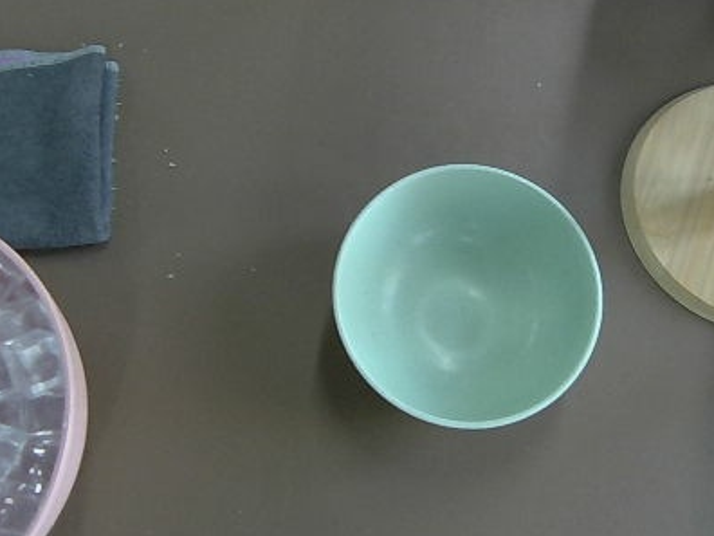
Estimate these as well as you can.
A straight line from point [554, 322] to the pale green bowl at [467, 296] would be 2.0 inches long.
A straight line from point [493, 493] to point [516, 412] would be 2.7 inches long.
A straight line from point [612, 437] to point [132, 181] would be 12.2 inches long.
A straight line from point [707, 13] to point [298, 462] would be 14.6 inches long.
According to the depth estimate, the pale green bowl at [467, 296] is 18.1 inches from the camera.
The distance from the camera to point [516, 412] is 15.7 inches.
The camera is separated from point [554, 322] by 17.0 inches.
